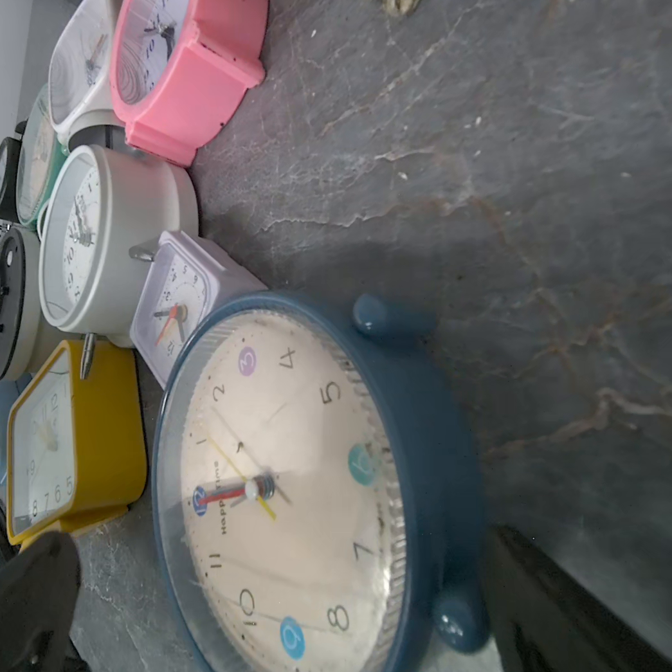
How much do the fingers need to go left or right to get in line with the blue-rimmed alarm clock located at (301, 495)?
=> Should be 0.6 centimetres right.
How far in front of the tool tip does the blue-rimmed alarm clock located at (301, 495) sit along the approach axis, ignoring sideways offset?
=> Something like 3.3 centimetres.
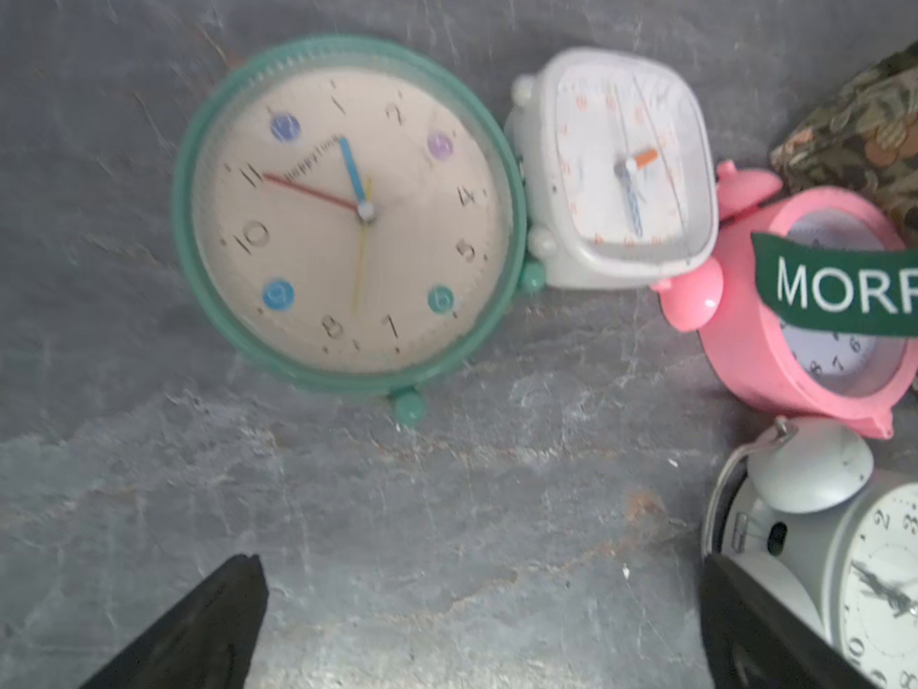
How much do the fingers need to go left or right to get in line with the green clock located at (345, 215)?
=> Should be 5.0 centimetres left.
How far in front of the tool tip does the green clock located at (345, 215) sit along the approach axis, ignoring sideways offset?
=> Something like 10.9 centimetres.
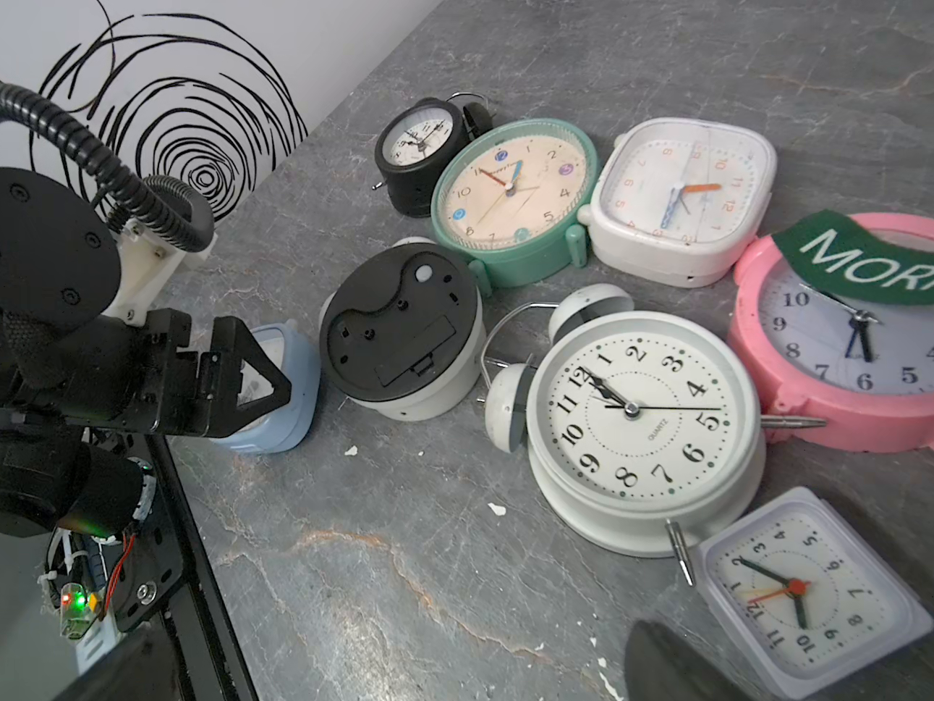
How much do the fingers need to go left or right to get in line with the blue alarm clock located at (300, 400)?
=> Should be 7.5 centimetres left.
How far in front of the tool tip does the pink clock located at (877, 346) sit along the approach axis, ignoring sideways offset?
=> Something like 14.8 centimetres.
